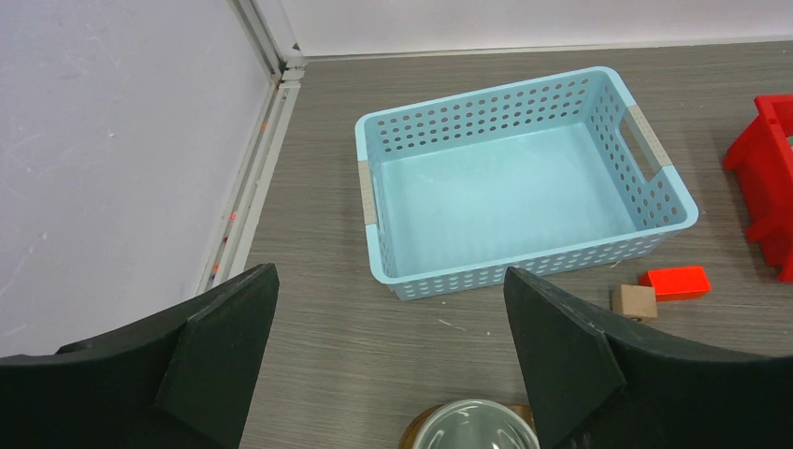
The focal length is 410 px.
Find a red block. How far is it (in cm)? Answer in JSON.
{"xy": [673, 281], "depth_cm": 38.3}
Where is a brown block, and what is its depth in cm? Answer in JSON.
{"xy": [634, 301], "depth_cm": 37.6}
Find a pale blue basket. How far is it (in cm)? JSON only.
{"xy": [512, 215], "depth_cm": 46.6}
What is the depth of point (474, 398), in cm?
38.4
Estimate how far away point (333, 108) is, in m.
0.597
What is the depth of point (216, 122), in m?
0.562
